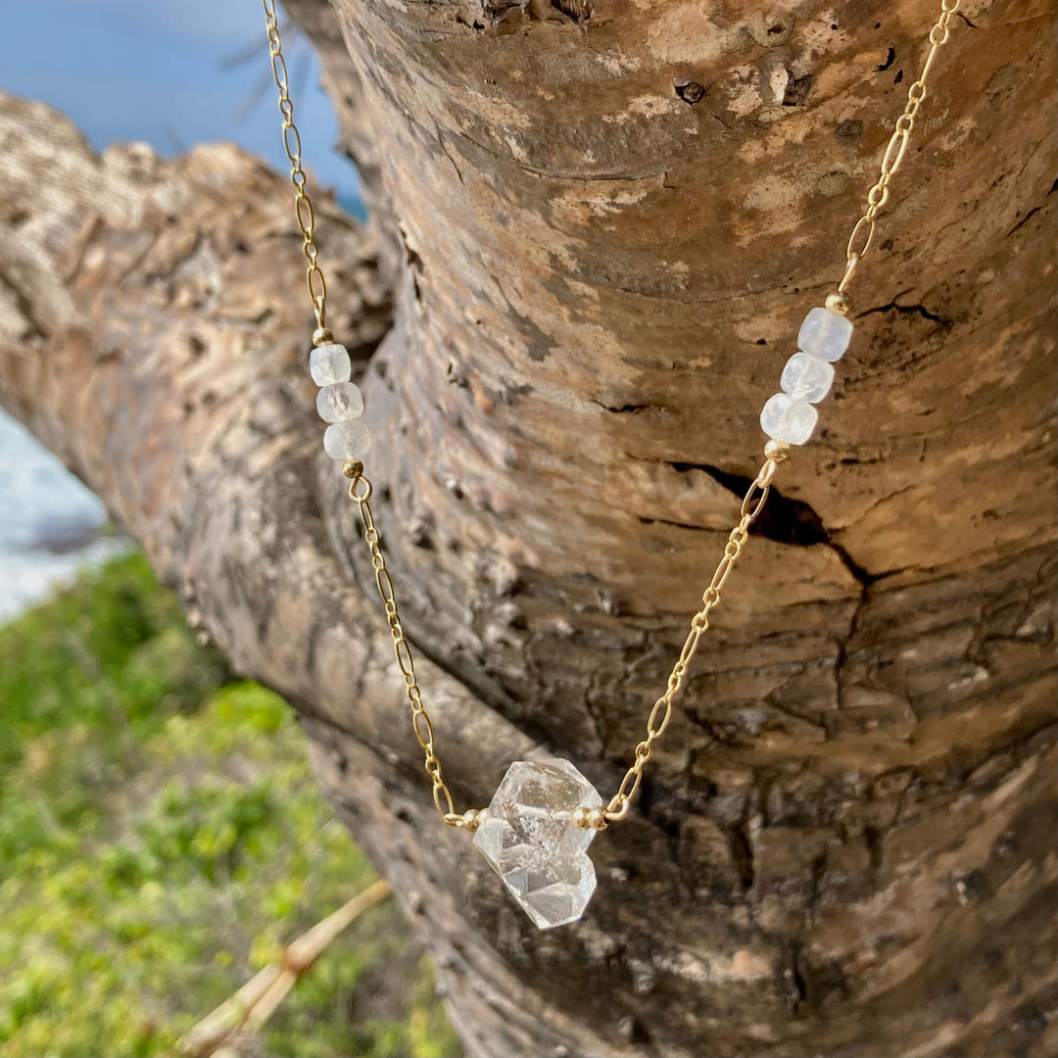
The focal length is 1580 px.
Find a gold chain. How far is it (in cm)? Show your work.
Position in the image: (401, 647)
Edge pixels: (351, 459), (452, 824)
Apparent size = √((452 − 351)² + (824 − 459)²) = 379 px
Actual size ≈ 3.7 cm
Distance from the camera = focal length × actual size / apparent size = 1580 × 3.7 / 379 = 15.4 cm
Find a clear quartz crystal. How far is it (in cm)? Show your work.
Position in the image: (542, 841)
Edge pixels: (531, 762), (553, 925)
Apparent size = √((553 − 531)² + (925 − 762)²) = 164 px
Actual size ≈ 1.5 cm
Distance from the camera = focal length × actual size / apparent size = 1580 × 1.5 / 164 = 14.5 cm
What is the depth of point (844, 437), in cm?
13.1
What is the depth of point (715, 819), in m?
0.146
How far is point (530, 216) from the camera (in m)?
0.122
